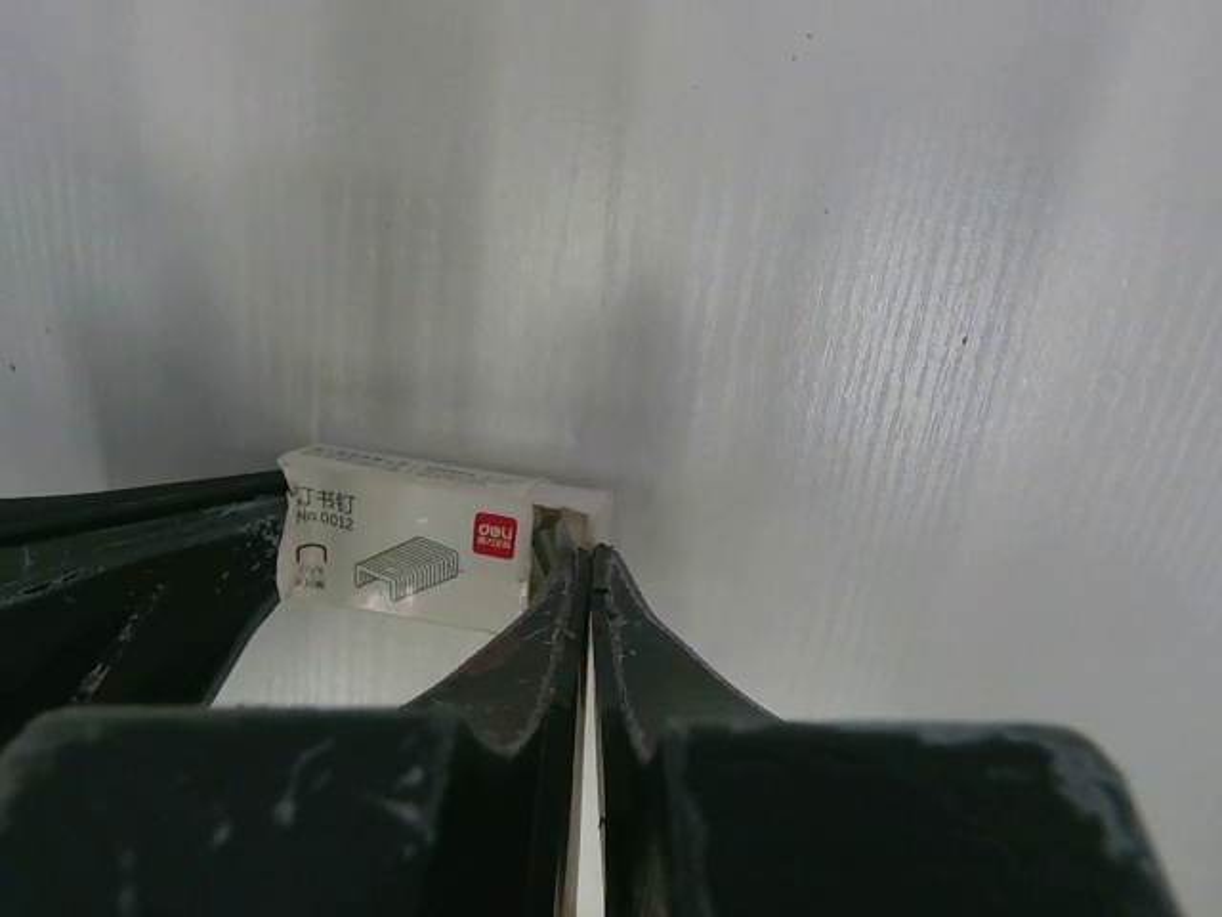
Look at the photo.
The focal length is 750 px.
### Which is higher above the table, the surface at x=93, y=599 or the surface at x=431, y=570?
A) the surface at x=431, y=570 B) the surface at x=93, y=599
B

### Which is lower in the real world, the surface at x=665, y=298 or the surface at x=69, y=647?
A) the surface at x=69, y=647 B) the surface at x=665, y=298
B

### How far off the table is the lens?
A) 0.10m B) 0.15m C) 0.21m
B

